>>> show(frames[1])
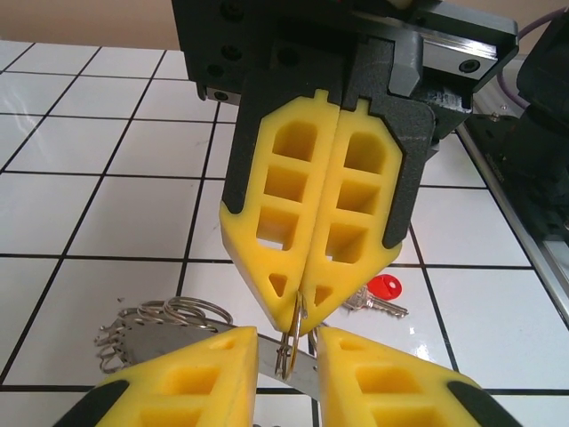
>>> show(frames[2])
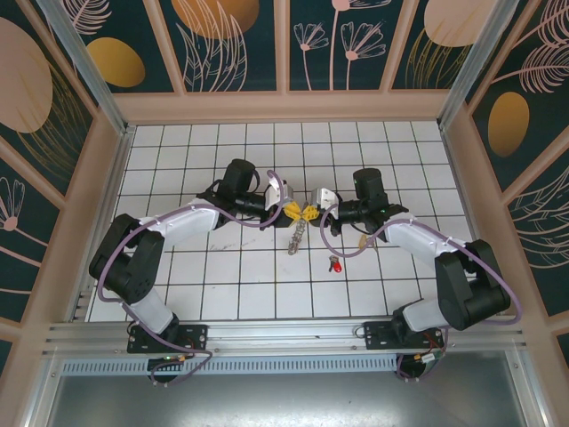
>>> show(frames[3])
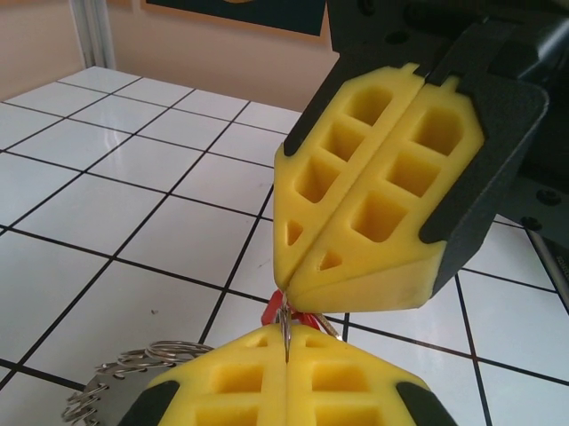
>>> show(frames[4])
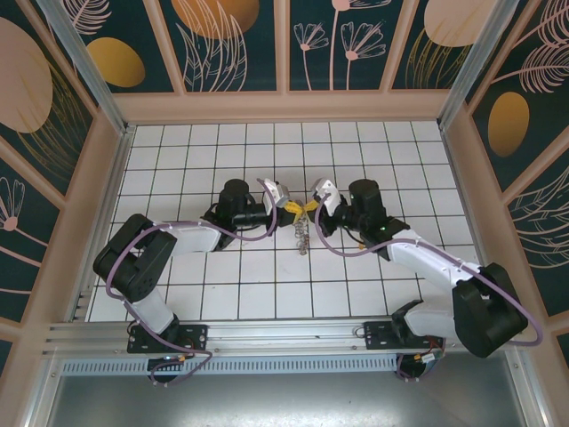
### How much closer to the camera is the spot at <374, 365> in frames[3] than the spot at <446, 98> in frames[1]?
5.1 centimeters.

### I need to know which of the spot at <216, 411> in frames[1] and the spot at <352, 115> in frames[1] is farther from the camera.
The spot at <352, 115> in frames[1].

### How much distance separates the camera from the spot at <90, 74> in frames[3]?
59.9 centimeters.

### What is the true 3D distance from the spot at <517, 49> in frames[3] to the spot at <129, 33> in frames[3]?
72.0 centimeters.

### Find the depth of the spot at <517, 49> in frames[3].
7.7 centimeters.

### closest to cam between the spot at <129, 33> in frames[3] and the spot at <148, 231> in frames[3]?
The spot at <148, 231> in frames[3].

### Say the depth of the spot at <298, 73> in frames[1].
9.4 centimeters.

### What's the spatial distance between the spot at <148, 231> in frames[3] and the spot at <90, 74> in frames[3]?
43.0 centimeters.

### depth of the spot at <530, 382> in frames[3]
25.6 centimeters.

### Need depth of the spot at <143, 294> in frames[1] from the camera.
26.7 centimeters.

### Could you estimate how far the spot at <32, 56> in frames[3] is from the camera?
54.7 centimeters.

